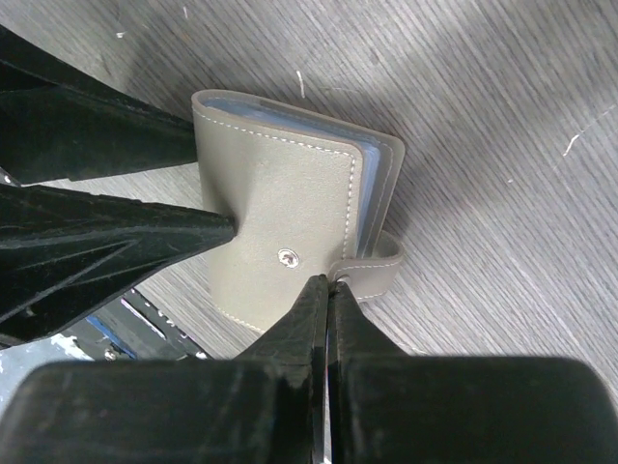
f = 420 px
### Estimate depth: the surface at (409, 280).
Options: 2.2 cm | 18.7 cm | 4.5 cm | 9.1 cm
18.7 cm

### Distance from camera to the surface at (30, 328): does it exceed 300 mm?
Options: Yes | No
No

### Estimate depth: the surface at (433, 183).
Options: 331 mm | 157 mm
157 mm

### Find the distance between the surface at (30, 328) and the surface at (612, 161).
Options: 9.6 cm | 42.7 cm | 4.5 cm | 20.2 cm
20.2 cm

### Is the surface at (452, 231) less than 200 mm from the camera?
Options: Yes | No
Yes

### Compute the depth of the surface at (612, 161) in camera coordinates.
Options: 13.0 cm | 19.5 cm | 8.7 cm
13.0 cm

